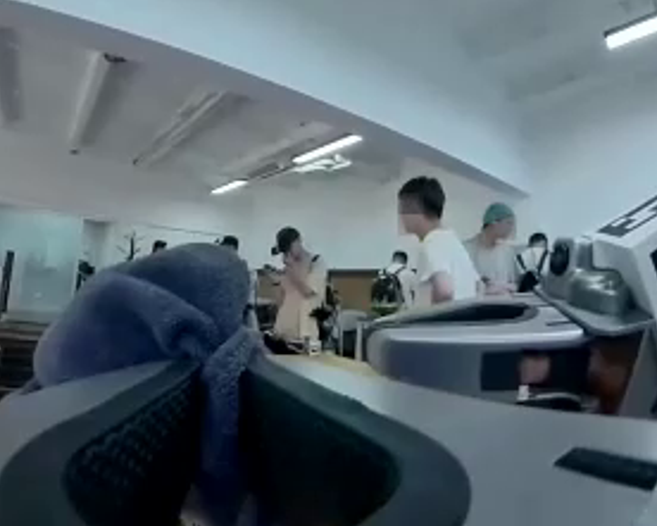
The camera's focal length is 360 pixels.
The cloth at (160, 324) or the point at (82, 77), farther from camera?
The point at (82, 77), I'd say.
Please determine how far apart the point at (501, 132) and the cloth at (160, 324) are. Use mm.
It's about 3991 mm.
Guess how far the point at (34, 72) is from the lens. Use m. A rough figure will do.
I'd say 2.91 m.
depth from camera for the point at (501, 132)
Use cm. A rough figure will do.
345 cm.
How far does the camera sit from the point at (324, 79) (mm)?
Maybe 1775 mm.
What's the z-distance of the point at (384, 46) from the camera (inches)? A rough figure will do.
Roughly 87 in from the viewpoint.
